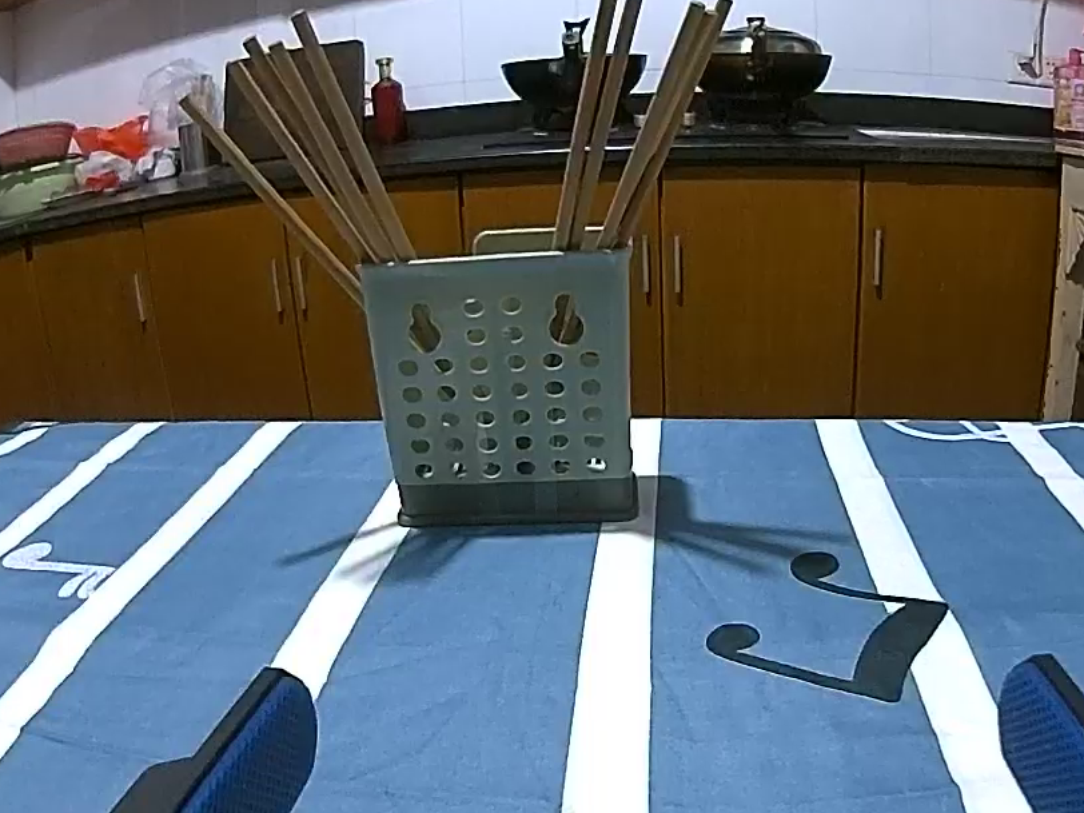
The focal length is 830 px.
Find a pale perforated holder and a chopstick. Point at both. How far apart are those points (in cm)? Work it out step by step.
Pale perforated holder: at (501, 353), depth: about 39.7 cm
Chopstick: at (568, 195), depth: about 36.2 cm
Gap across the image: about 7.7 cm
Depth gap = 39.7 - 36.2 = 3.5 cm
Total distance = sqrt(gap across the image^2 + depth gap^2) = sqrt(7.7^2 + 3.5^2) = 8.5 cm
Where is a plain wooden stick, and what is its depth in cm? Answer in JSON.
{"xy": [338, 111], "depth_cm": 32.7}
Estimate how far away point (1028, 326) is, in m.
1.556
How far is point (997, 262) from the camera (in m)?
1.511
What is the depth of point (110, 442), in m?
0.542
